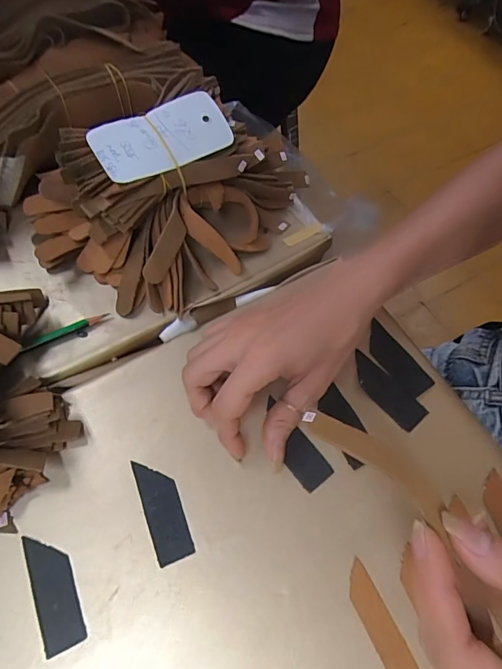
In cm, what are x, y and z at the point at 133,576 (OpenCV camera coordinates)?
(-6.9, 14.3, 25.2)

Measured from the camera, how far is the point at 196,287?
0.342 m

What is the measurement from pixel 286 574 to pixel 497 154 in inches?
13.43

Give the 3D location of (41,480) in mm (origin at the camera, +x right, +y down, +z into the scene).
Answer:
(-134, 94, 274)

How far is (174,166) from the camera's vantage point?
1.062ft

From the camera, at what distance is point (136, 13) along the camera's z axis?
413 mm

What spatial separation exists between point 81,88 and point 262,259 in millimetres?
220

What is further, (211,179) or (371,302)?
(211,179)

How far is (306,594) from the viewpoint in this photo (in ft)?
0.822

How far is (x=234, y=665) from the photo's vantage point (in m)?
0.233

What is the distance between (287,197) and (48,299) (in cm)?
21.8

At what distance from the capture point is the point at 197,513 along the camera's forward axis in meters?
0.269

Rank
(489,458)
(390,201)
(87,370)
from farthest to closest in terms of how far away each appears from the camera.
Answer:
(390,201) > (87,370) > (489,458)

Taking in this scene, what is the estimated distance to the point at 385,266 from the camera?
289 mm

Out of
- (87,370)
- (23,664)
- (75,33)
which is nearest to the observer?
(23,664)

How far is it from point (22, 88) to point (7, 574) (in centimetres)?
38.0

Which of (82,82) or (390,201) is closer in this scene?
(82,82)

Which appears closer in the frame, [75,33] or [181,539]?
[181,539]

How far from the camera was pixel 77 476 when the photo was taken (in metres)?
0.279

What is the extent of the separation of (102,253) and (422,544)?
0.297m

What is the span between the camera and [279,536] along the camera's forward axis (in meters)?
0.265

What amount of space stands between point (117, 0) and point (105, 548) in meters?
0.449

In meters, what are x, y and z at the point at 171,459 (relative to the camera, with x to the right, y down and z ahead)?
(-0.053, 0.084, 0.285)
